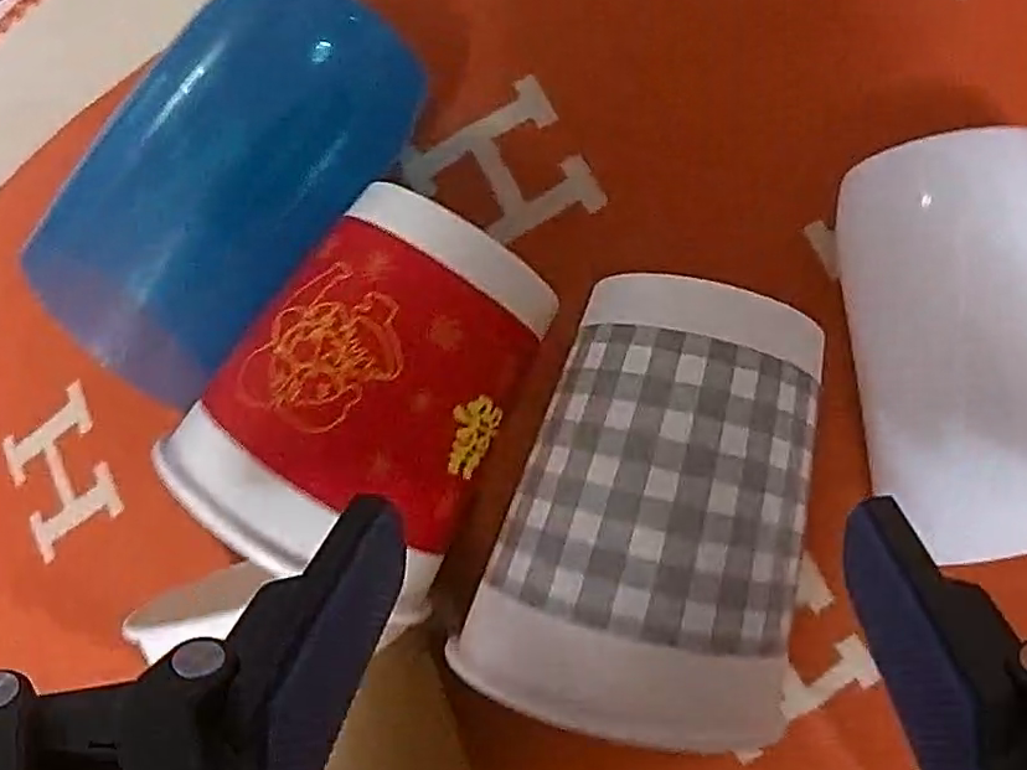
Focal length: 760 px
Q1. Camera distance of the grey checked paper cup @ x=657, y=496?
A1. 13.2 cm

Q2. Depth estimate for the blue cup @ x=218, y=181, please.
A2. 15.1 cm

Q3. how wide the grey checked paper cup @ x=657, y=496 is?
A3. 5.8 cm

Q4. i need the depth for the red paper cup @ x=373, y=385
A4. 13.9 cm

